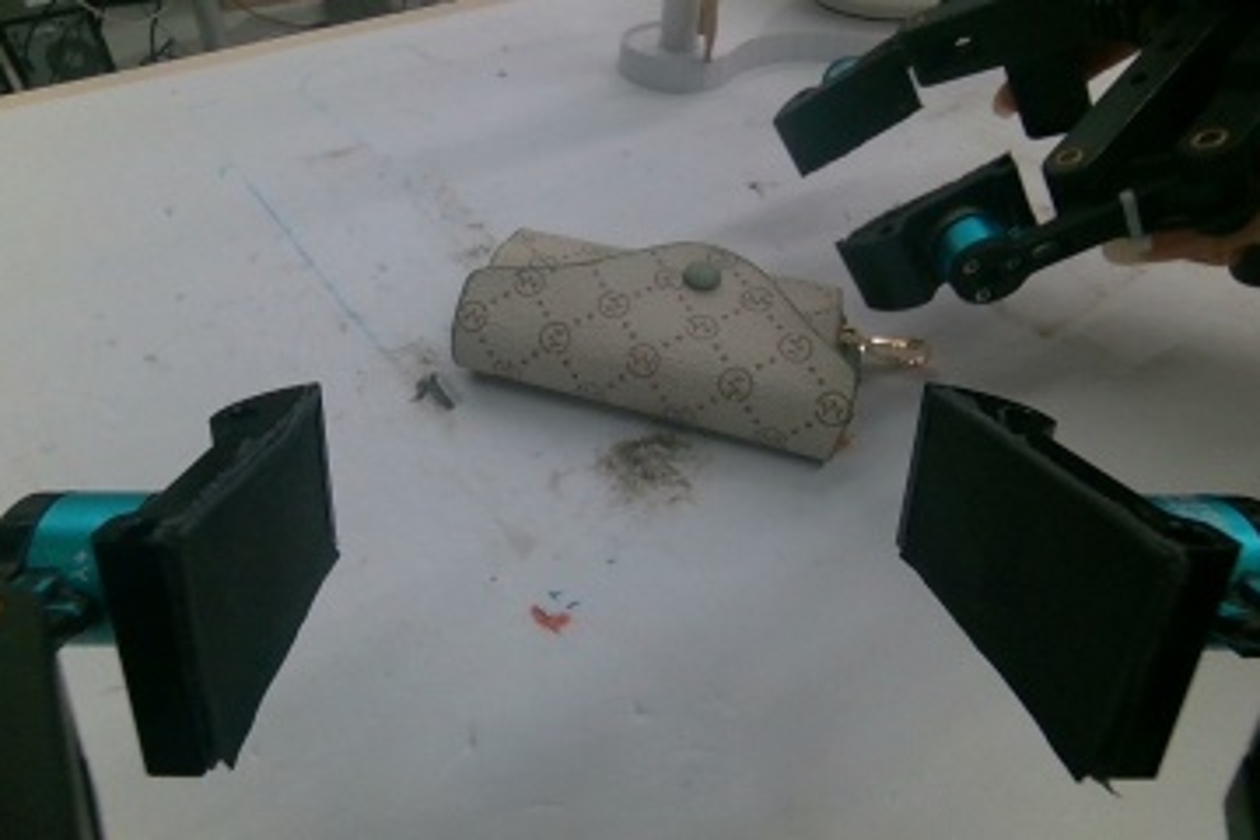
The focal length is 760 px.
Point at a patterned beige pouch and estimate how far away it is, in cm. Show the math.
Pixel: (659, 330)
Edges: (469, 276), (859, 377)
Size in pixels = sqrt((859 - 469)^2 + (377 - 276)^2) = 403 px
Physical size: about 10.6 cm
Depth = focal length * physical size / size in pixels = 760 * 10.6 / 403 = 20.0 cm
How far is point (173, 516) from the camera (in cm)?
6.9
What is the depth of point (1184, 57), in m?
0.158
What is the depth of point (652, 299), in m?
0.206
